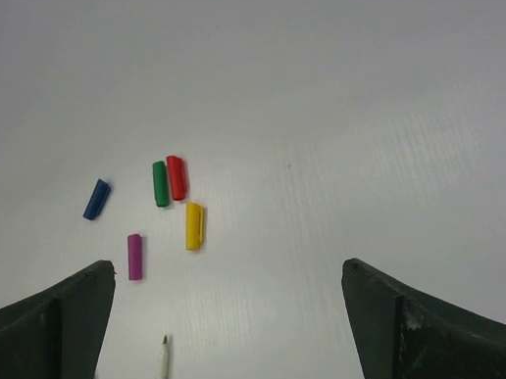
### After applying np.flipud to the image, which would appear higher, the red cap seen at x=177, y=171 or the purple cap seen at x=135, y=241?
the purple cap

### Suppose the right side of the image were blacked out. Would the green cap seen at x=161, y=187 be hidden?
no

